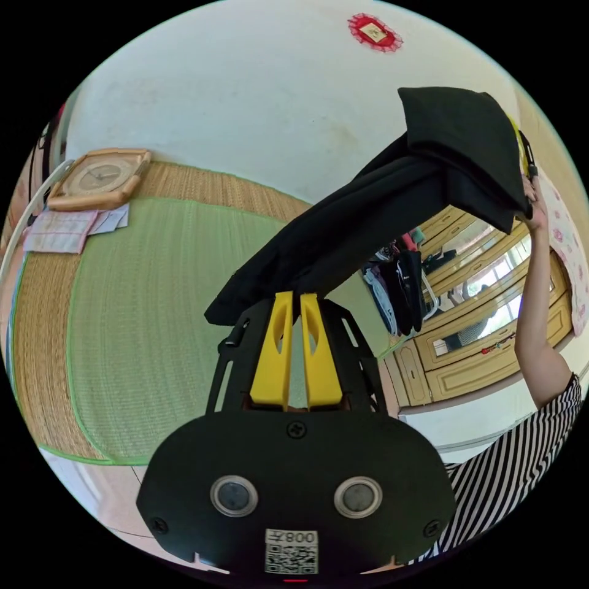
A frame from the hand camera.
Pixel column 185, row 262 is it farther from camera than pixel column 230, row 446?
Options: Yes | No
Yes
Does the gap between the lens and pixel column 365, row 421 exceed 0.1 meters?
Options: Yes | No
No
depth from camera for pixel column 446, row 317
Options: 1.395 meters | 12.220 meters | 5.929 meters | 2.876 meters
1.395 meters
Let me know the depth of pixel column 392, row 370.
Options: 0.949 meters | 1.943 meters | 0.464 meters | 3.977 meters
1.943 meters
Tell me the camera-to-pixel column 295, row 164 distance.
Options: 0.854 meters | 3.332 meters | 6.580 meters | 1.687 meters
0.854 meters
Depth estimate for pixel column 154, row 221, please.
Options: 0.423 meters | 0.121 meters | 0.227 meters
0.423 meters
